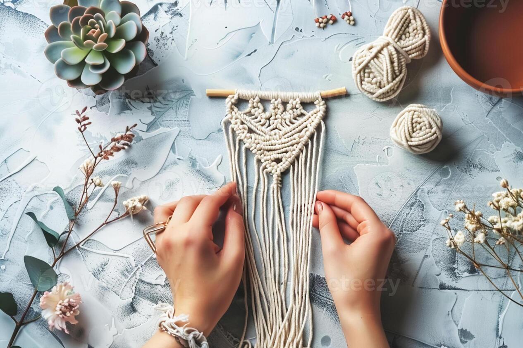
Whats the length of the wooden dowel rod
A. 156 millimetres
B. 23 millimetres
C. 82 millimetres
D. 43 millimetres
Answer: A. 156 millimetres
